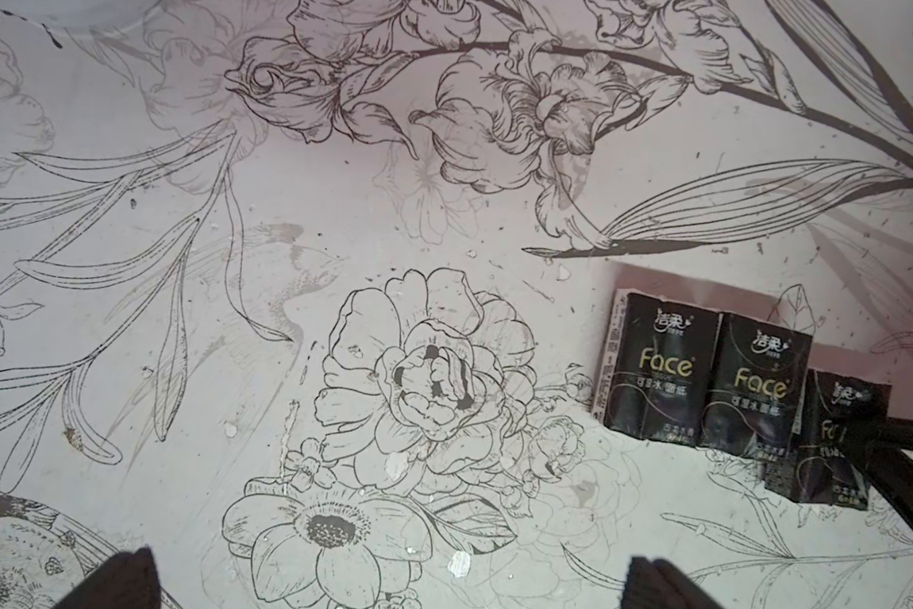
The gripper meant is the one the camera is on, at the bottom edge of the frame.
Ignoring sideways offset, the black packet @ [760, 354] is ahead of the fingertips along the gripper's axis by 15 cm.
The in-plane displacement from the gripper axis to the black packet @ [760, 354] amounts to 17 cm to the right and 5 cm down.
